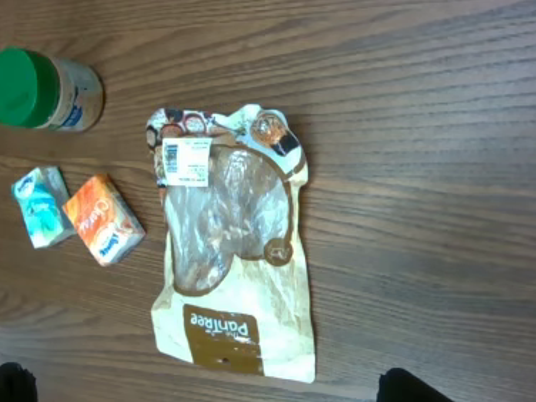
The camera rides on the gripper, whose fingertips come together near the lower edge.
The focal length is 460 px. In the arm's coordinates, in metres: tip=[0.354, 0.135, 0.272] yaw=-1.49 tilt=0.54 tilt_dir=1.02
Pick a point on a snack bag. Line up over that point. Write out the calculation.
Snack bag: pixel (234, 251)
Spot straight below the gripper: (382, 228)
Gap right in the picture: about -0.108 m
Gap up in the picture: about -0.022 m
Picture right, in the arm's axes = (cos(yaw), sin(yaw)) = (cos(-1.49), sin(-1.49)) = (0.081, -0.997)
Picture up, in the arm's axes = (-sin(yaw), cos(yaw)) = (0.997, 0.081)
Move = gap right * picture right + gap up * picture up = -0.108 * (0.081, -0.997) + (-0.022) * (0.997, 0.081) = (-0.031, 0.106) m
Goal = tip + move = (0.354, 0.135) + (-0.031, 0.106) = (0.323, 0.241) m
Distance to move = sqrt((-0.031)^2 + 0.106^2) = 0.110 m
Lined up before moving (within 0.02 m)? 0.110 >= 0.02, so no
